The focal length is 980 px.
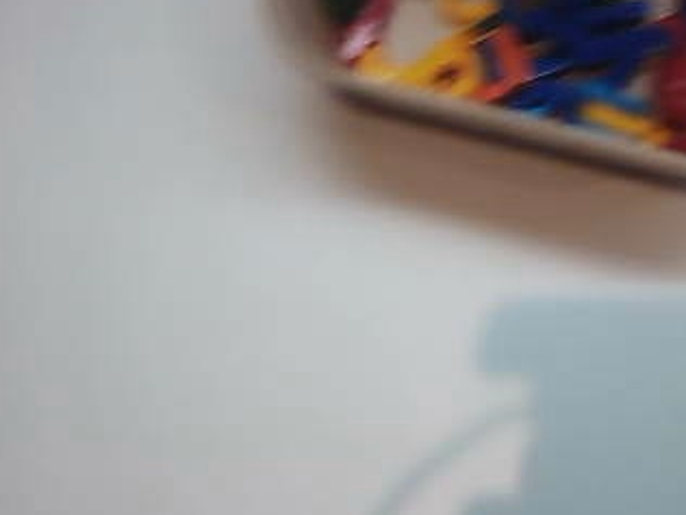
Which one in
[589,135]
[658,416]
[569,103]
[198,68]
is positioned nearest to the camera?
[589,135]

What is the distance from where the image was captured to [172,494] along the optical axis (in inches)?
13.25

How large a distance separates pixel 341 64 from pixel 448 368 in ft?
0.381

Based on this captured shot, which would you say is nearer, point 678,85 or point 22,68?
point 678,85

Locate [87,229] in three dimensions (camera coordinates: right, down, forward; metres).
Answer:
(-0.091, -0.010, 0.368)

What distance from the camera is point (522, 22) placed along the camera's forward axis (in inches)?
13.68

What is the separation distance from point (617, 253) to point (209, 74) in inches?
6.43

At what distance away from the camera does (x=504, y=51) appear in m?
0.347

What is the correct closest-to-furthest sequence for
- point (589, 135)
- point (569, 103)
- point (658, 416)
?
point (589, 135)
point (658, 416)
point (569, 103)

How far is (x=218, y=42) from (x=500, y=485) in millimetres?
193

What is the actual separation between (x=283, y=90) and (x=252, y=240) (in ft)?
0.190

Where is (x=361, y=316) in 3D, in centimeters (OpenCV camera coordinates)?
(0.6, 2.0, 34.4)

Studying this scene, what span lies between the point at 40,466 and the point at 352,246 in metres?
0.131

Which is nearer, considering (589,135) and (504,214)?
(589,135)

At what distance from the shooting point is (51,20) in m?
0.394

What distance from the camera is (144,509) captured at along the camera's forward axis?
33.6 centimetres

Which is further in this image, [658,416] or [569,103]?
[569,103]

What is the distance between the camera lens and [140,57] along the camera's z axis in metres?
0.384

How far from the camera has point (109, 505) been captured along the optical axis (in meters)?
0.339

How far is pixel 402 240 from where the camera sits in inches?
13.75

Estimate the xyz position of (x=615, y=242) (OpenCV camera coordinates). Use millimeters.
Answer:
(94, -6, 337)

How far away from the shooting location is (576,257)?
1.109 ft

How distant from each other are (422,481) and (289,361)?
62 mm
